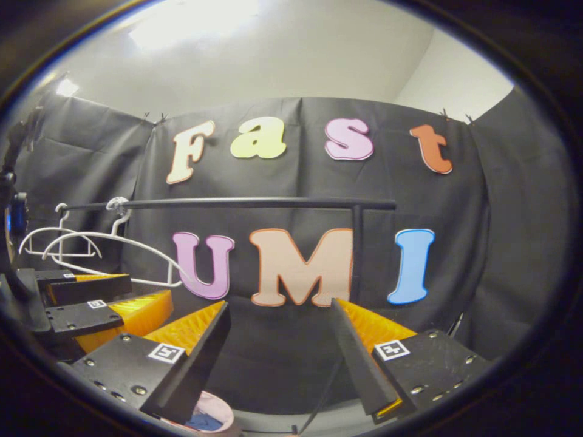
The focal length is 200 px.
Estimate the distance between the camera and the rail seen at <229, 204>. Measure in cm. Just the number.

29.6

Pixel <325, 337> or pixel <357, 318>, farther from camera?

pixel <325, 337>

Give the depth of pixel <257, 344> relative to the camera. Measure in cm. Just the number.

60.0

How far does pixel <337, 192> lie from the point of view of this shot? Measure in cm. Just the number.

67.5

